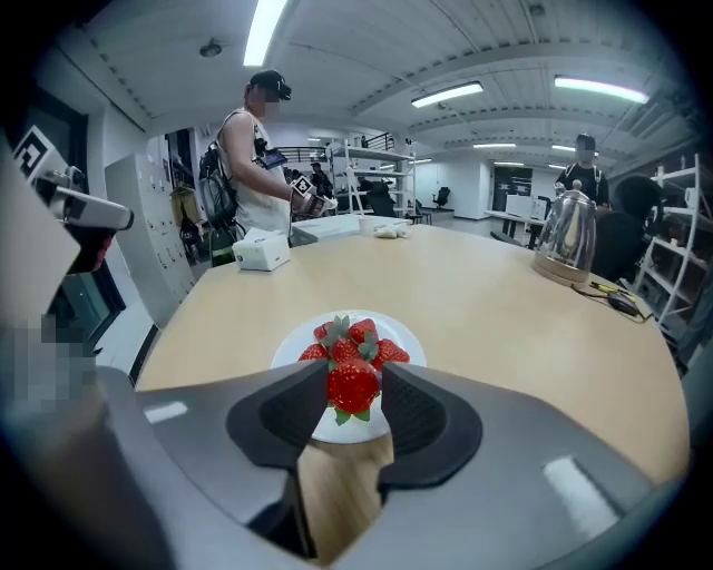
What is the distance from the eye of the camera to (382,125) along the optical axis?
3.09 metres

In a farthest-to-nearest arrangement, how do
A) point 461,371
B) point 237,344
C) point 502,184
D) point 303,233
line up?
1. point 502,184
2. point 303,233
3. point 237,344
4. point 461,371

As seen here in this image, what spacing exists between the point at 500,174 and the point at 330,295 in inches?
281.33

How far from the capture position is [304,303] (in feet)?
0.88

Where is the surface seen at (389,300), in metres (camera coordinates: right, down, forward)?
(0.051, 0.033, 0.261)

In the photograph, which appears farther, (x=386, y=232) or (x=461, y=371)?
(x=386, y=232)

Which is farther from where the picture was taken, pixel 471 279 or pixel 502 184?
pixel 502 184

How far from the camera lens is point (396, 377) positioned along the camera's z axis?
0.09 meters

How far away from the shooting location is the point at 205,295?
313 millimetres

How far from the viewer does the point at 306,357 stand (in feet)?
0.45

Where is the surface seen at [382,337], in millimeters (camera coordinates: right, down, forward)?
(28, 65, 179)

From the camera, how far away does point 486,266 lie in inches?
13.44

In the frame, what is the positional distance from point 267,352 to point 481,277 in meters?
0.39

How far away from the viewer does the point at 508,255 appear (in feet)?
1.30

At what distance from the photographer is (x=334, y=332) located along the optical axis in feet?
0.52

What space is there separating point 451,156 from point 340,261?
6.70 metres

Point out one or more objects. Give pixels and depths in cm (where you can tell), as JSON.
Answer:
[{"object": "strawberry", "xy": [352, 385], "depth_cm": 9.6}, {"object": "plate", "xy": [410, 331]}]
